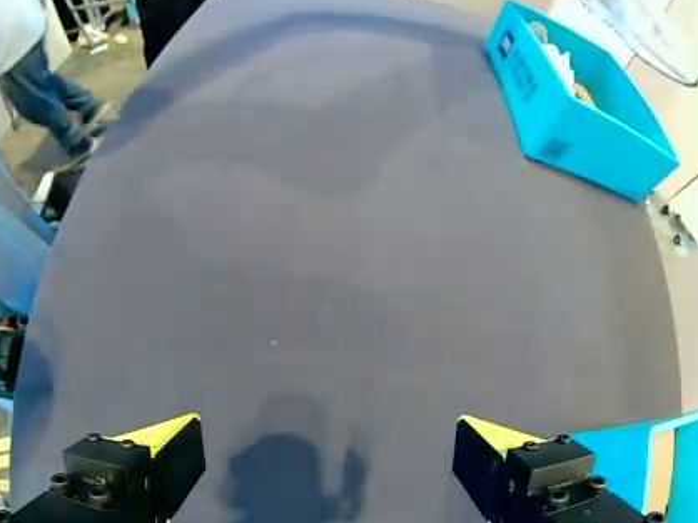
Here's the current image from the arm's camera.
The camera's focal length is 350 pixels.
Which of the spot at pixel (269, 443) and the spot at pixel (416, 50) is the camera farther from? spot at pixel (416, 50)
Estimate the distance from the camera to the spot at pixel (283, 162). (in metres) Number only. 0.422
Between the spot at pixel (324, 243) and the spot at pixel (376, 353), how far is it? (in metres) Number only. 0.130
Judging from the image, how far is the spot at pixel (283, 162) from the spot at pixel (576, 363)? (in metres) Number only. 0.448
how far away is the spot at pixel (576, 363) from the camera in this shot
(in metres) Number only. 0.364
